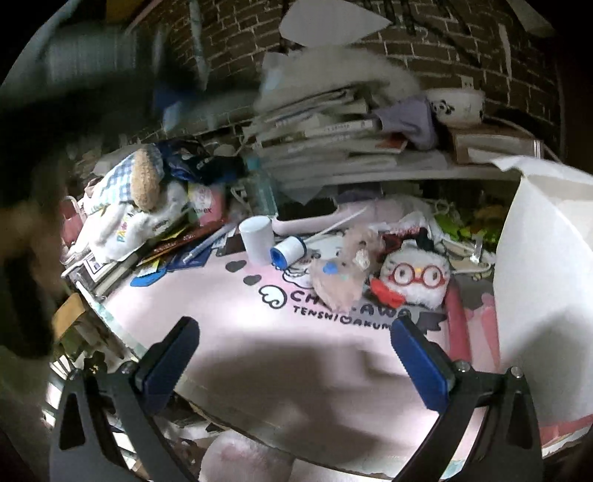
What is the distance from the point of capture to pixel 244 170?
16.13 inches

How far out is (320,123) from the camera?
337 millimetres

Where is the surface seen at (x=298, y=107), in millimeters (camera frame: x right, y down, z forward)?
(3, -248, 336)

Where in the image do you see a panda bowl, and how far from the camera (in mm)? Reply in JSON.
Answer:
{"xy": [456, 104], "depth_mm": 217}

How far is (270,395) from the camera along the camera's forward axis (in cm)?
14.8

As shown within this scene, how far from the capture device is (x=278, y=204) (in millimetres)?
351

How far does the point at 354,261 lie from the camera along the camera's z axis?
21.7 cm

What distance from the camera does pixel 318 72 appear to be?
0.37 m

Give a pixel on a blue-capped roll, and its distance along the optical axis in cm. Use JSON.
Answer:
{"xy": [289, 252], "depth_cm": 26.3}

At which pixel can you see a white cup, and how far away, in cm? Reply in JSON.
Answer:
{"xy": [256, 237], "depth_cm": 26.5}

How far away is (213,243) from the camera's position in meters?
0.35

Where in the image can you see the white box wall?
[537, 278]

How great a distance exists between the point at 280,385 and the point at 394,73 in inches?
21.42

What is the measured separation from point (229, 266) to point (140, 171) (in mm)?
210

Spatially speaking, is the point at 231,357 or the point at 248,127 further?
the point at 248,127

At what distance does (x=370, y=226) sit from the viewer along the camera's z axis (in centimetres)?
30.8

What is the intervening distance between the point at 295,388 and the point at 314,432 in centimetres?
3.9

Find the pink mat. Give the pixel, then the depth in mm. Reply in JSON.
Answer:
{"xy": [222, 315], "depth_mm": 226}

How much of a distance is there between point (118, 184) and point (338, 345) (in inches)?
15.67

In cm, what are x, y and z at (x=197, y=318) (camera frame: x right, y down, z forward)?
(-10.9, 7.5, 22.6)

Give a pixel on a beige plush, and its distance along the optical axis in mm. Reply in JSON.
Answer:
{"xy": [341, 274], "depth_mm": 195}

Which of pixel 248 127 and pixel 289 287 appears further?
pixel 248 127

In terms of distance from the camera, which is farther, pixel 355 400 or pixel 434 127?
pixel 434 127
